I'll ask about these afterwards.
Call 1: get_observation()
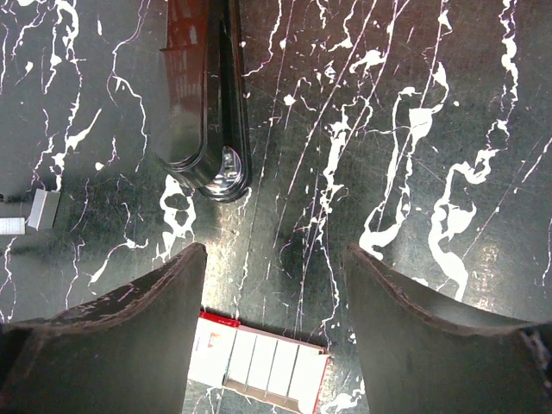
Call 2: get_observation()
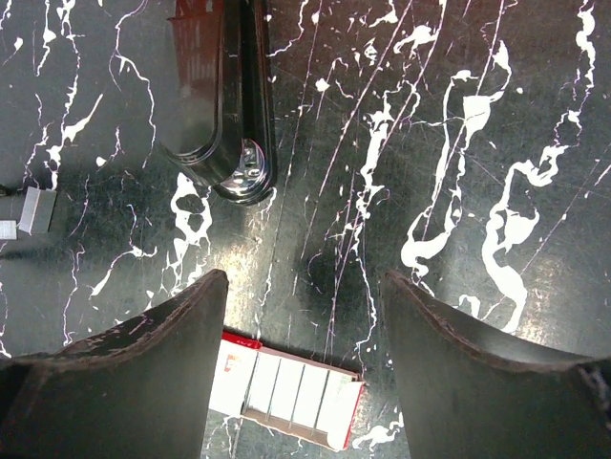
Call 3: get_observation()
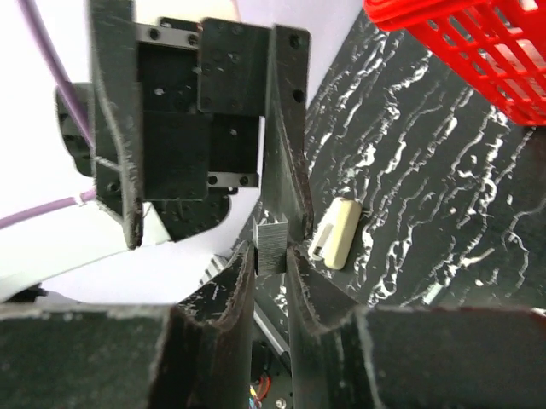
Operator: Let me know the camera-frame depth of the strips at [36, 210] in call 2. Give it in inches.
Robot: 8.4
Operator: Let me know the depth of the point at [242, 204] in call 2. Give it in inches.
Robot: 8.1
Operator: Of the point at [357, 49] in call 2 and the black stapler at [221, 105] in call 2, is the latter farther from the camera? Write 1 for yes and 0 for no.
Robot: 0
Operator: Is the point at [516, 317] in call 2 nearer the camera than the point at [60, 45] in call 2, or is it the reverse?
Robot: point at [516, 317] in call 2
